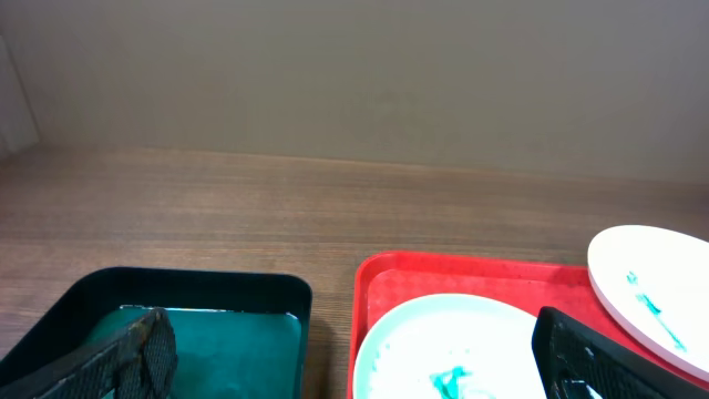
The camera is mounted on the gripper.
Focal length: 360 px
Q1. Answer down or up: on screen, which way is the red tray at [400, 276] from the white plate at [449, 343]?
A1. up

Q2. If the gripper wants to steer clear of the red tray at [400, 276], which way should it move laterally?
A2. left

Q3. Say right or left: where are the gripper jaws relative to the white plate at [449, 343] in the photo?
A3. left

